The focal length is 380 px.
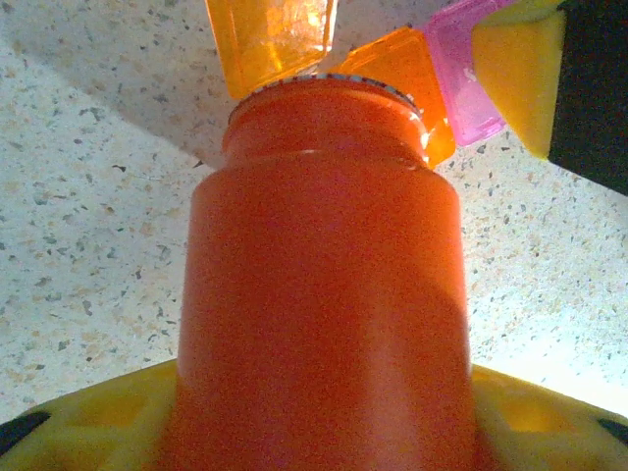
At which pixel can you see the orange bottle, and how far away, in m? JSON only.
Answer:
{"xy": [324, 295], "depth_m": 0.052}

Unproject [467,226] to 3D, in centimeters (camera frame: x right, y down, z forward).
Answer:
(6.2, -0.4, 15.5)

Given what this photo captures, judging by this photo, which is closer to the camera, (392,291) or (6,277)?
(392,291)

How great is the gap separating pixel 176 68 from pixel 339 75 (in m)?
0.07

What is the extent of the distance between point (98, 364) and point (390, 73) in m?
0.12

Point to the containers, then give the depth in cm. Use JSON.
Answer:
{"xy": [402, 69], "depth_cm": 10.6}

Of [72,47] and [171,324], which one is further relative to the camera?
[171,324]

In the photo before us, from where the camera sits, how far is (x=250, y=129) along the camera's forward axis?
0.215 feet

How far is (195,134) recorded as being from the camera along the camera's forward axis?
0.370 ft

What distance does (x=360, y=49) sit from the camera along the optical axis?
10.3cm

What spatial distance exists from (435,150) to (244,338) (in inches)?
3.54

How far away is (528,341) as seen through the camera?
185 mm

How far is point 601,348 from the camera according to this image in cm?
20.8

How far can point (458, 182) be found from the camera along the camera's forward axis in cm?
14.8

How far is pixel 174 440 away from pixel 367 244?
0.04m

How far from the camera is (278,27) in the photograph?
0.08m

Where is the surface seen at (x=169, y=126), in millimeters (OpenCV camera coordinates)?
(-42, -31, 110)

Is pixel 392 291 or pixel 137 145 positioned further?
pixel 137 145

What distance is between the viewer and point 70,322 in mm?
113
